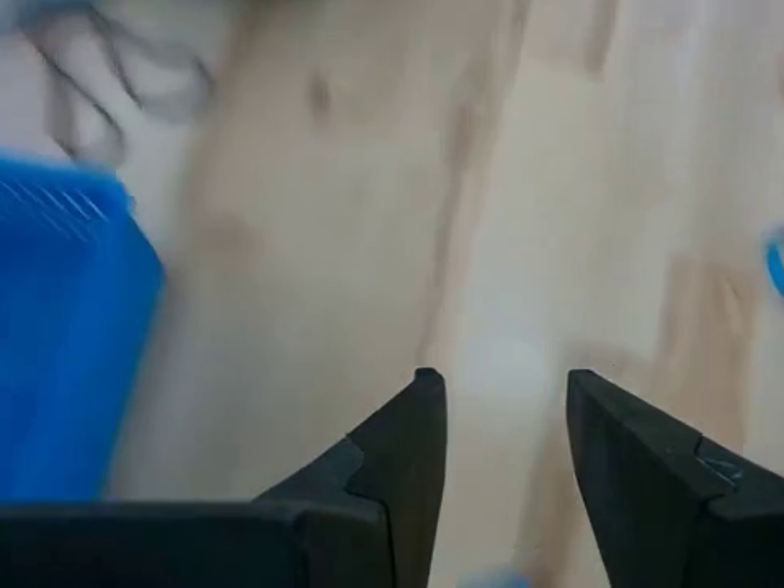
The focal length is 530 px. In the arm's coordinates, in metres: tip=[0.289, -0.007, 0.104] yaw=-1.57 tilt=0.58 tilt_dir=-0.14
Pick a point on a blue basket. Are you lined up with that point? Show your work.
Blue basket: at (48, 268)
Spot straight below the gripper: (462, 405)
Offset right in the image ≈ -0.170 m
Offset up in the image ≈ 0.054 m
Image right, in the arm's axes = (cos(yaw), sin(yaw)) = (cos(-1.57), sin(-1.57)) = (0.001, -1.000)
Image up, in the arm's axes = (-sin(yaw), cos(yaw)) = (1.000, 0.001)
Move = offset right × image right + offset up × image up = -0.170 × (0.001, -1.000) + 0.054 × (1.000, 0.001) = (0.054, 0.170) m
Goal = tip + move = (0.289, -0.007) + (0.054, 0.170) = (0.343, 0.163) m
Distance to move = √(0.054² + 0.170²) = 0.178 m
Lined up (within 0.02 m)? 0.178 ≥ 0.02, so no
